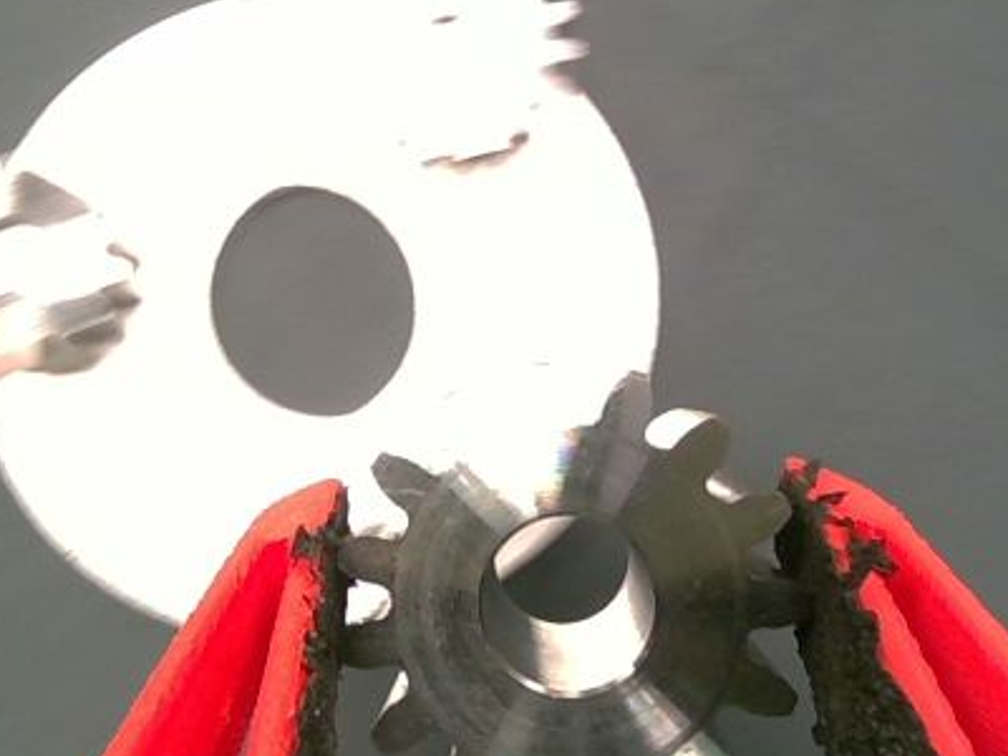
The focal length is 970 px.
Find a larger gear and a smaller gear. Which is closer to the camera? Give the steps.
Larger gear: at (583, 706), depth ≈ 8.3 cm
Smaller gear: at (6, 278), depth ≈ 17.9 cm
Compare the depths: 8.3 < 17.9
Closer: larger gear
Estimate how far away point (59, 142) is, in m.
0.21
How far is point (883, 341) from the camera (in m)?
0.21
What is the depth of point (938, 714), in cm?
6.6
